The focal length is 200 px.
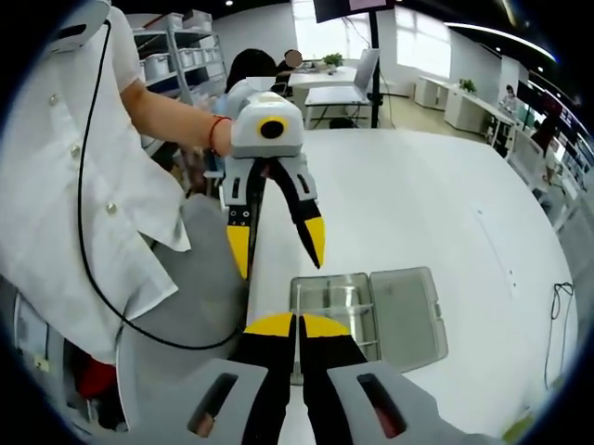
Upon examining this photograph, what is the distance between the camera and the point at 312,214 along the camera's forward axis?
0.660 ft

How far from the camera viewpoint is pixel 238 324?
0.285 meters

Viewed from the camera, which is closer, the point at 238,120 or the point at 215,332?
the point at 238,120

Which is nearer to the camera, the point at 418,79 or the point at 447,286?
the point at 447,286

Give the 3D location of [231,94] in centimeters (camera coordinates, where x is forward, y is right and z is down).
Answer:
(15.2, -6.5, -13.0)

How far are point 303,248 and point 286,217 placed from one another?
0.091 meters

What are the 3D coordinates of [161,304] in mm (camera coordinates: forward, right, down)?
(194, -175, 100)

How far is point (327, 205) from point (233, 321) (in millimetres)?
304

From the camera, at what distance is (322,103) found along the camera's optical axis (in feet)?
2.162

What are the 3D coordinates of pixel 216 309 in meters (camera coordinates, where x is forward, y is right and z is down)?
(0.260, -0.122, 0.124)

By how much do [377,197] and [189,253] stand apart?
403 millimetres

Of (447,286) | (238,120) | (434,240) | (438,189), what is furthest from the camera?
(438,189)

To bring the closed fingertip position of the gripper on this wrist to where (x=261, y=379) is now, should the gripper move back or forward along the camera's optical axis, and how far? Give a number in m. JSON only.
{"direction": "back", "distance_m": 0.078}

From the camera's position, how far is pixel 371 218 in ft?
1.293

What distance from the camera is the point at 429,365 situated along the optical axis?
0.639 ft

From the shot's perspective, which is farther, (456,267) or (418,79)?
(418,79)

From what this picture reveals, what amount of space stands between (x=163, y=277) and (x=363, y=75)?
972 millimetres

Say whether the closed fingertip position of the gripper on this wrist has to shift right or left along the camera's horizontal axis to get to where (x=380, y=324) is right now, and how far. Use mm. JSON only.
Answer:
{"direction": "right", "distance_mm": 113}

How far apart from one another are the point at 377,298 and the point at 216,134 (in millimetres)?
332

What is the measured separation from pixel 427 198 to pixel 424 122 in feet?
10.767

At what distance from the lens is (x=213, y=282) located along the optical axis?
0.901ft

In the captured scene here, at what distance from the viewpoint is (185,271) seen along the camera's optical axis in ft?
0.783

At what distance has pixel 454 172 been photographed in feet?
1.546

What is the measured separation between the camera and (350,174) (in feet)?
1.623

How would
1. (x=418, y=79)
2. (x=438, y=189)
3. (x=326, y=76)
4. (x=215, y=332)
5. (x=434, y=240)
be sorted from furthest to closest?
(x=418, y=79)
(x=326, y=76)
(x=438, y=189)
(x=434, y=240)
(x=215, y=332)

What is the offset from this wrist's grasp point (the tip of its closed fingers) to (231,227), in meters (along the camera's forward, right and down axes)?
(0.054, -0.067, -0.061)

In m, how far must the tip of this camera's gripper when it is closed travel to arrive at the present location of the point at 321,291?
0.190
